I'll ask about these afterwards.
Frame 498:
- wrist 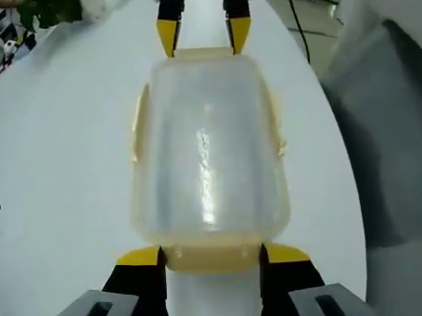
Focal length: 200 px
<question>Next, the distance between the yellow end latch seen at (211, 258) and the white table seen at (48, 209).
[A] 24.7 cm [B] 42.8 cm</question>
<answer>[A]</answer>
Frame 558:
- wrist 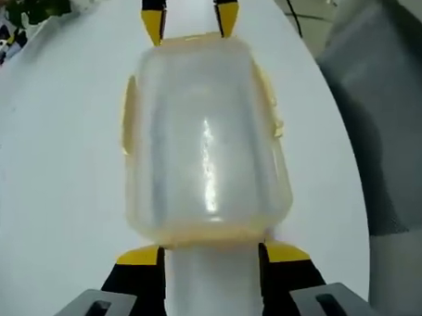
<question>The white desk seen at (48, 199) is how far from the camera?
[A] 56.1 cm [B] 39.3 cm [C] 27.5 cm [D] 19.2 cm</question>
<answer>[D]</answer>
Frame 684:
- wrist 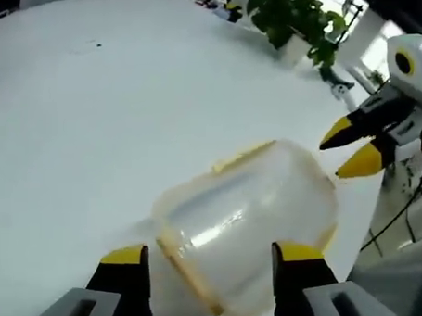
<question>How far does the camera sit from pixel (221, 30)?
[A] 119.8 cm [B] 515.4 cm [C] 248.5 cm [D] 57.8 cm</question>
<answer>[D]</answer>
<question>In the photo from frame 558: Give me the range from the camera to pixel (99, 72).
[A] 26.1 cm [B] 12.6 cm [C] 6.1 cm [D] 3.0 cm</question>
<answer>[A]</answer>
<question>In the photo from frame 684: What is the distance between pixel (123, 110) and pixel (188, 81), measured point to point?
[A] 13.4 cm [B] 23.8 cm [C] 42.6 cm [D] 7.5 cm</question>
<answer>[A]</answer>
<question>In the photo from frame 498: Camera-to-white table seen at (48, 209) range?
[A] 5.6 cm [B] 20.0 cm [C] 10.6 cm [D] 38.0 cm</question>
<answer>[B]</answer>
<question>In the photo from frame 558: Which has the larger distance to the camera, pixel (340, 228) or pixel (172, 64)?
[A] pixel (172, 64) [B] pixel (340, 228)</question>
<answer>[A]</answer>
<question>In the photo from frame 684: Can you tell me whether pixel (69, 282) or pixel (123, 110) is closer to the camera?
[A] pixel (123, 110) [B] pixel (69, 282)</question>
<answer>[B]</answer>
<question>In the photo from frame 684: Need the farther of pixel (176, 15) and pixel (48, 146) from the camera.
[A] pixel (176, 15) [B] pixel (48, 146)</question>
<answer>[A]</answer>
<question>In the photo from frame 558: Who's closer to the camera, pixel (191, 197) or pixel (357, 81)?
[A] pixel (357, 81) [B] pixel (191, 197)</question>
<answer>[B]</answer>
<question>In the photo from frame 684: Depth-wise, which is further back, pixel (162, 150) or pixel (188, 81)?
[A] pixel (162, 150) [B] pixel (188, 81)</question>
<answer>[B]</answer>
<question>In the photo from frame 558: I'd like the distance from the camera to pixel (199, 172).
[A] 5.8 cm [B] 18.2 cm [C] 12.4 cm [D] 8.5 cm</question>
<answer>[B]</answer>
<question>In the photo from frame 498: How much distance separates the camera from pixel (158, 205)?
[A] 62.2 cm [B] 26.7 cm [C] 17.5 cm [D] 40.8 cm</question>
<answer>[C]</answer>
